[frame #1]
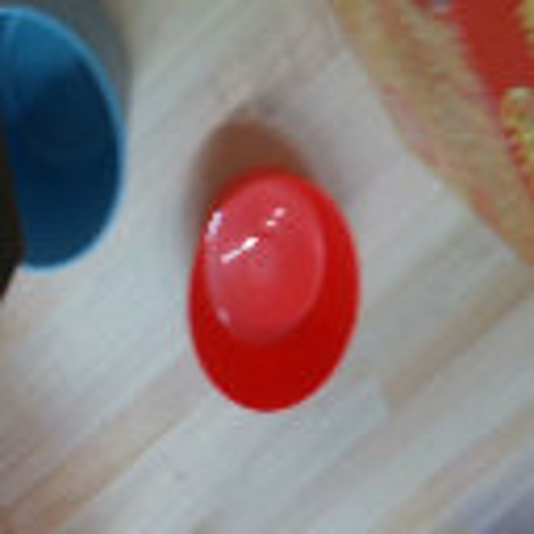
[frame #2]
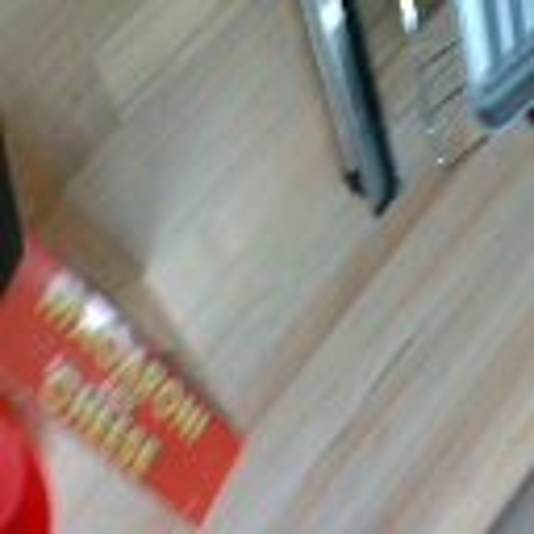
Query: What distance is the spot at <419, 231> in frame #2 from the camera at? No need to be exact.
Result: 47 cm
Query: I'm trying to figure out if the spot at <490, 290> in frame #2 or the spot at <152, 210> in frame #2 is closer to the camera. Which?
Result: the spot at <152, 210> in frame #2
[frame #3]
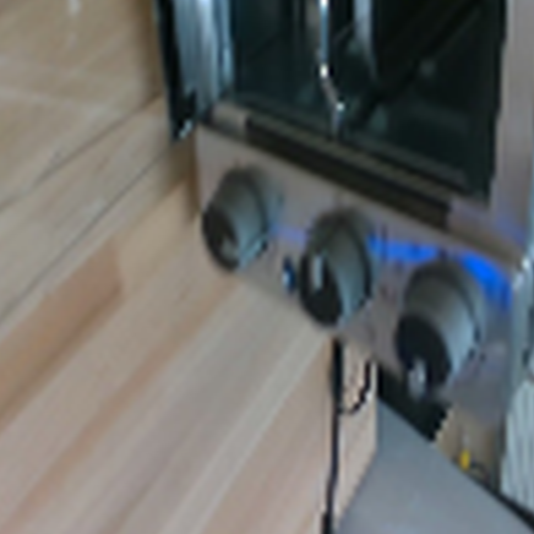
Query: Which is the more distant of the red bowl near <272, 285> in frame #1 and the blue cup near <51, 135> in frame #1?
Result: the red bowl
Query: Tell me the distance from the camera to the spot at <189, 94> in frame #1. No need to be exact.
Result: 32 cm
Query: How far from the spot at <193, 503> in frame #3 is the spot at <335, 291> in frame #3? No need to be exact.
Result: 23 cm
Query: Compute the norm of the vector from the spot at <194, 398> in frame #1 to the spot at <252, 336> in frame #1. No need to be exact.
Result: 6 cm
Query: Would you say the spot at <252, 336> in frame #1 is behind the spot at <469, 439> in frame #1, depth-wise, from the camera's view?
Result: no
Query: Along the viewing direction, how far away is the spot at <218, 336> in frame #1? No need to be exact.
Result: 36 cm
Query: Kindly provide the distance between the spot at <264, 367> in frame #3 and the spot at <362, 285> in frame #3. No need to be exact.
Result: 22 cm
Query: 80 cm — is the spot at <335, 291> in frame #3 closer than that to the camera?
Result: yes
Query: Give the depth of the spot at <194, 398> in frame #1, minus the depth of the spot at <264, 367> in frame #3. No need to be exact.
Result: -16 cm
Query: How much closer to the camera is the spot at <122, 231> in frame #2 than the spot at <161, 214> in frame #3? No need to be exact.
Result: 7 cm
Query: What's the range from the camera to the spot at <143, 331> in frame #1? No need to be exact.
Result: 37 cm
